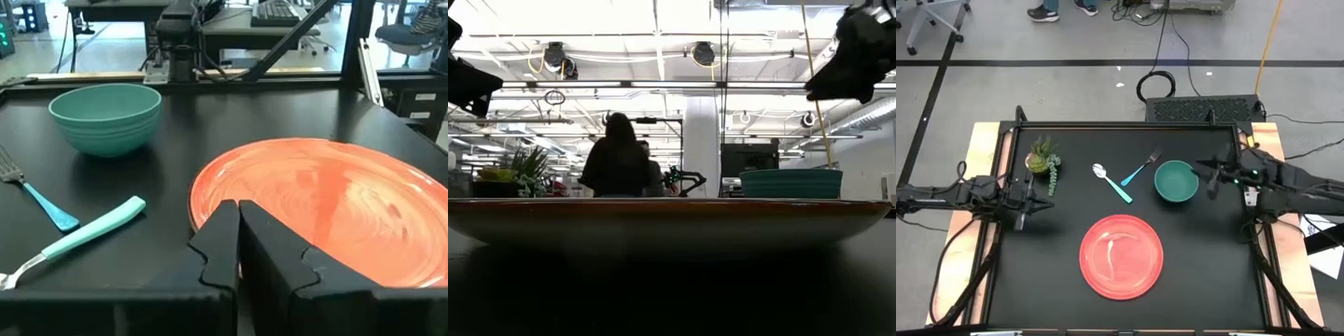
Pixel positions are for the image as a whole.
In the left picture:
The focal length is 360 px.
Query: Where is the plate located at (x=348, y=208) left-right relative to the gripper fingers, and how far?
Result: 0.135 m right.
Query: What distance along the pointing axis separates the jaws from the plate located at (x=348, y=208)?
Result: 0.230 m.
